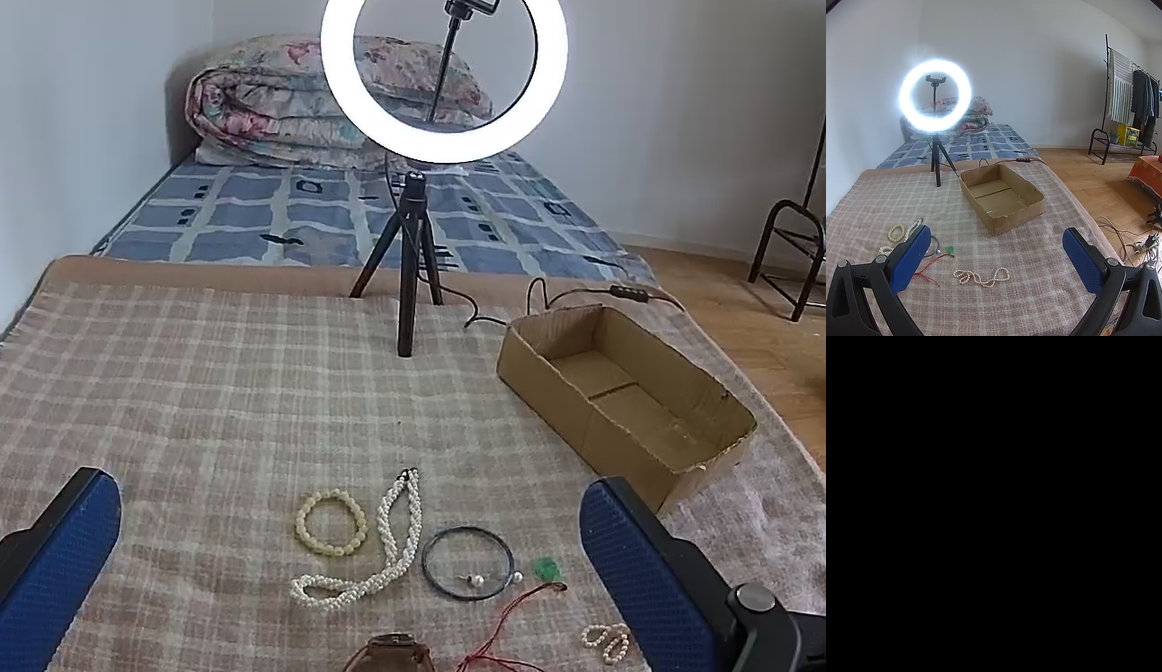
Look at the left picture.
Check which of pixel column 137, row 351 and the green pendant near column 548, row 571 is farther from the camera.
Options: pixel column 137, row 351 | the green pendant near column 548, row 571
pixel column 137, row 351

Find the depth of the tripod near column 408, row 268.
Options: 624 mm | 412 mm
624 mm

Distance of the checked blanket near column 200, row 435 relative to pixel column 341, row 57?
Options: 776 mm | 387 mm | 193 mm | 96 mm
387 mm

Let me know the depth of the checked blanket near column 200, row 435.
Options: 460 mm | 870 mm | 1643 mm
460 mm

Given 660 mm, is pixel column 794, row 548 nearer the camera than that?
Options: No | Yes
Yes

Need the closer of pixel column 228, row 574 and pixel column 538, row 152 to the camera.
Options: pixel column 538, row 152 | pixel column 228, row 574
pixel column 228, row 574

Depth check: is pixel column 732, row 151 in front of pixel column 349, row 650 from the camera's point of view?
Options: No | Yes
No

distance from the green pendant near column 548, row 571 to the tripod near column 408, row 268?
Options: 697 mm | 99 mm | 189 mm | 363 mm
363 mm

